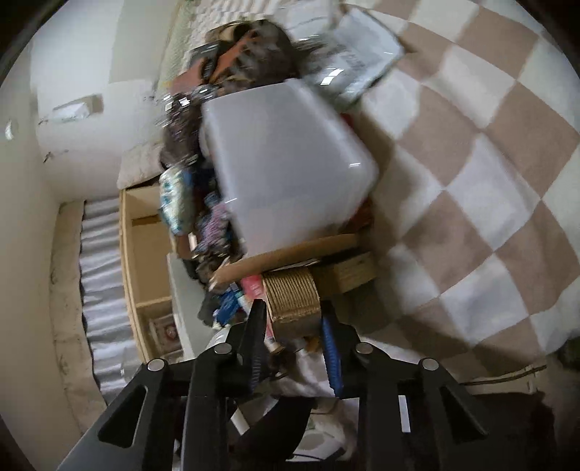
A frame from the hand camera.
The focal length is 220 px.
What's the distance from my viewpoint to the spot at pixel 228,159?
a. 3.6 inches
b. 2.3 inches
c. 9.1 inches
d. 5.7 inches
a.
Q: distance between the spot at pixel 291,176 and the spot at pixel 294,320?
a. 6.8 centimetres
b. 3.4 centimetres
a.
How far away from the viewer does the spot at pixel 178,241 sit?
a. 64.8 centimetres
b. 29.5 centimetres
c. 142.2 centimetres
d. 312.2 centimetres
b.
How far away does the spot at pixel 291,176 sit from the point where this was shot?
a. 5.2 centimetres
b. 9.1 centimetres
b.
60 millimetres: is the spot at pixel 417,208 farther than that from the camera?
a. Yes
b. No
a.
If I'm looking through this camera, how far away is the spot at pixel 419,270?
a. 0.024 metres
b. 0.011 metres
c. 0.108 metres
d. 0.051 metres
c.
